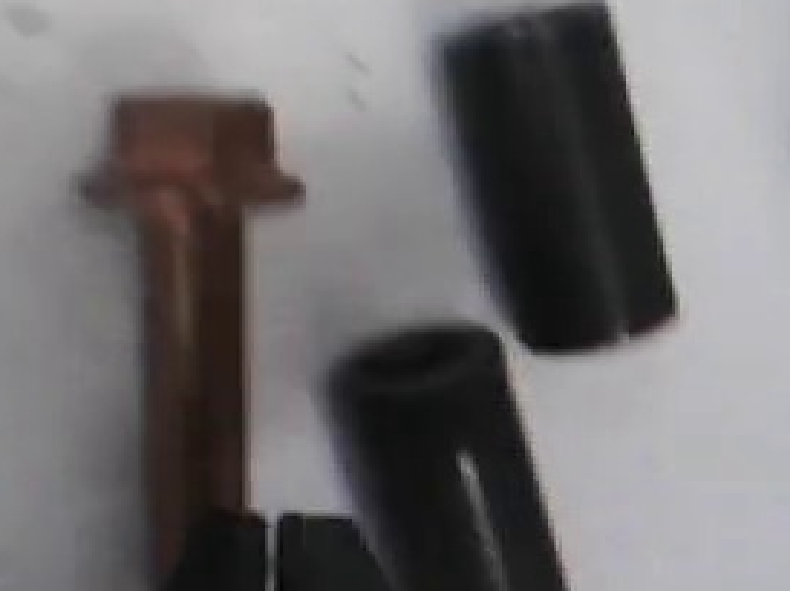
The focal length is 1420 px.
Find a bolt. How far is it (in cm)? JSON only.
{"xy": [191, 165], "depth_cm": 12.4}
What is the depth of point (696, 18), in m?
0.165
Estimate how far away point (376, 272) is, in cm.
14.4
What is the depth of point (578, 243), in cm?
14.5
